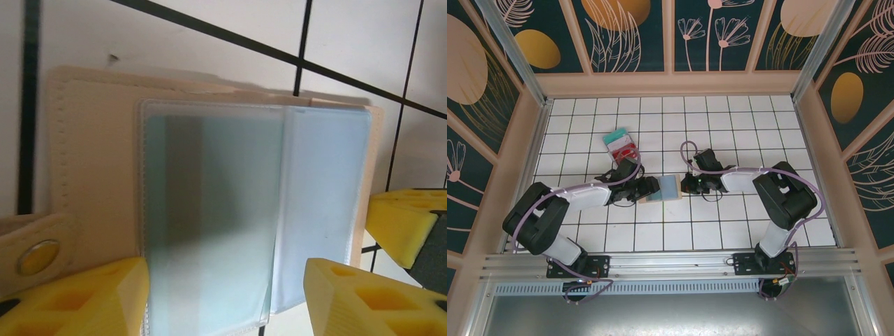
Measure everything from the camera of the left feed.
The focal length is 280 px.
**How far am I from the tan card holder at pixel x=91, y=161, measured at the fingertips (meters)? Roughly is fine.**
approx. 0.06 meters

